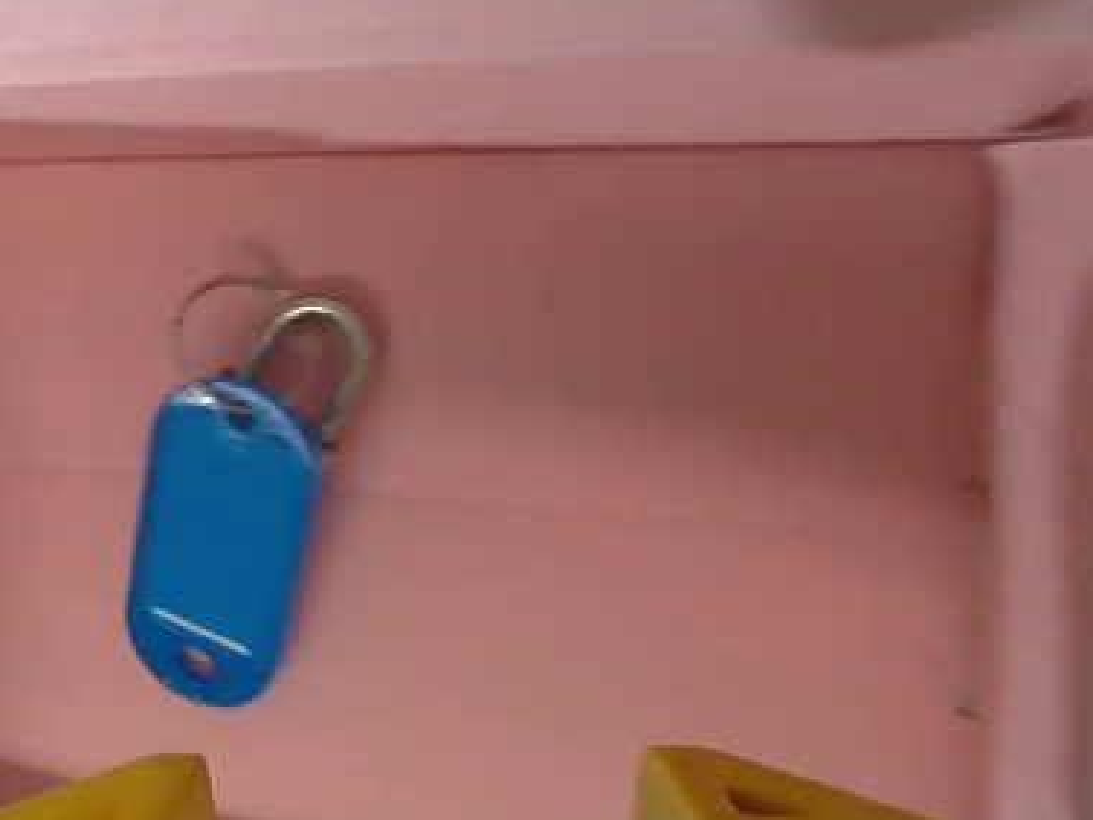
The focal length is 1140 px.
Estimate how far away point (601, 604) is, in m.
0.137
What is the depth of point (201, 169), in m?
0.144
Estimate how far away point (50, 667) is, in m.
0.167
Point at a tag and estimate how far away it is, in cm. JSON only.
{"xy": [227, 534], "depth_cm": 14.2}
